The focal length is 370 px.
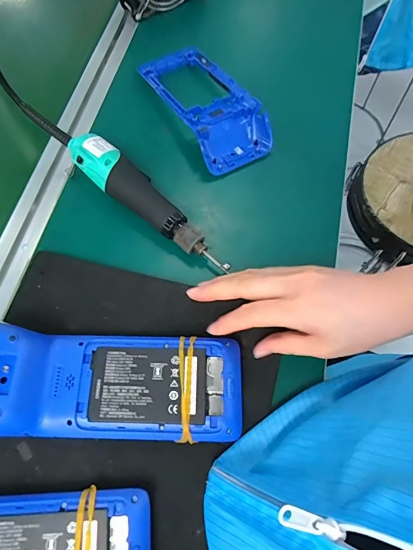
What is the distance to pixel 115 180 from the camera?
0.37 m

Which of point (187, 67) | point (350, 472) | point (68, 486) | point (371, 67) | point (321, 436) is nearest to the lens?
point (350, 472)

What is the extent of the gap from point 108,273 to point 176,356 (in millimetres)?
112

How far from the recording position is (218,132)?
1.333ft

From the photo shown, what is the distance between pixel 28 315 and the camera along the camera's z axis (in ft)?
1.06

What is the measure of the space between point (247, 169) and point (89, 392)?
11.07 inches

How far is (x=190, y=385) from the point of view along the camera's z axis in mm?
282

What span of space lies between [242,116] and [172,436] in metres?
0.33

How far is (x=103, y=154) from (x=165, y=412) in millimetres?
253

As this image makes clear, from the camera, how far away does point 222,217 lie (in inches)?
15.25

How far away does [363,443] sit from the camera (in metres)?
0.21

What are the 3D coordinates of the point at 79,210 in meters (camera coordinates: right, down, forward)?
(-0.137, -0.069, 0.394)

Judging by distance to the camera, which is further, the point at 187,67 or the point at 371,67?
the point at 371,67

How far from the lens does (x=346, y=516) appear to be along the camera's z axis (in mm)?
175

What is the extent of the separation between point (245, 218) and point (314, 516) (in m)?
0.28

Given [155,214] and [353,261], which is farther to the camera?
[353,261]

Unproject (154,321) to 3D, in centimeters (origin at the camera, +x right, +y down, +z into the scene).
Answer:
(-4.7, 4.2, 32.4)

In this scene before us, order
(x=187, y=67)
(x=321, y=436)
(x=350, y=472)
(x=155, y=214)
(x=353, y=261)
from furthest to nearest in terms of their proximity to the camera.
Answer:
1. (x=353, y=261)
2. (x=187, y=67)
3. (x=155, y=214)
4. (x=321, y=436)
5. (x=350, y=472)

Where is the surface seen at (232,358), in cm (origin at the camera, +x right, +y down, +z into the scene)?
(2.1, 6.9, 29.5)

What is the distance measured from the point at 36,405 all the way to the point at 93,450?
0.06 meters

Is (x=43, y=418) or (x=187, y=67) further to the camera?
(x=187, y=67)

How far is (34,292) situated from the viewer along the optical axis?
335mm

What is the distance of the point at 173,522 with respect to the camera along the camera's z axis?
261 millimetres
